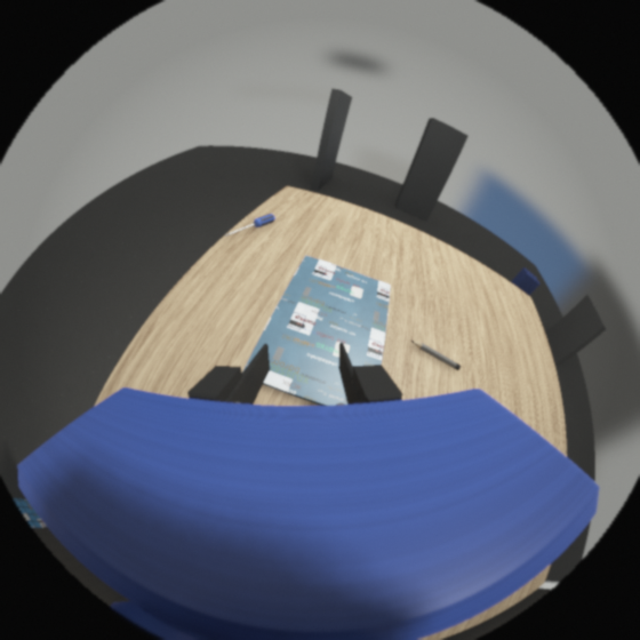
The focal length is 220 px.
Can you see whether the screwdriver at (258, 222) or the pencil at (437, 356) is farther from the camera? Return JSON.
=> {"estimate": "screwdriver"}
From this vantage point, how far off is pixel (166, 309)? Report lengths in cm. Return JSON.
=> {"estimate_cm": 27.5}
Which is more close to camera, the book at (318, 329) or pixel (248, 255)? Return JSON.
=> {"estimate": "book at (318, 329)"}
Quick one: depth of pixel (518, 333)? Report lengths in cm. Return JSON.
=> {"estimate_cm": 40.8}
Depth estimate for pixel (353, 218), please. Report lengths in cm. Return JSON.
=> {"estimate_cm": 51.7}
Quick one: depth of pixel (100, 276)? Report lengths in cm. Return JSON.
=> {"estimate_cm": 117.9}
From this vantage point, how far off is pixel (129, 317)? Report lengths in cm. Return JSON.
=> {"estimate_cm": 106.8}
